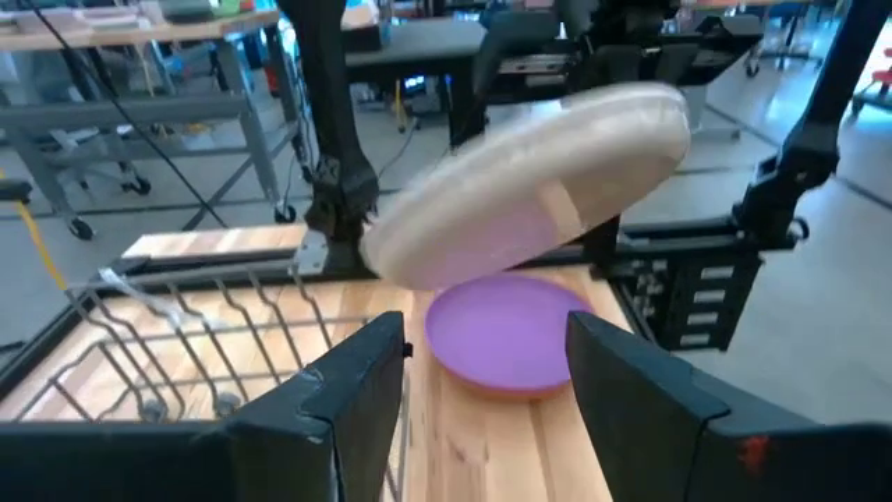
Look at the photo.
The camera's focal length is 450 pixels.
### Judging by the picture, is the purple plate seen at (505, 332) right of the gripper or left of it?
Right.

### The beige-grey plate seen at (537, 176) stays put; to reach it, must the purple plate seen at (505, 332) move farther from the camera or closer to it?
Closer.

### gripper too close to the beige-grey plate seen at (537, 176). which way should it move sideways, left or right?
Left.

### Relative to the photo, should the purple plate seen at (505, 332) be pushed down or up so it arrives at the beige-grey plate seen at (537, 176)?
Up.

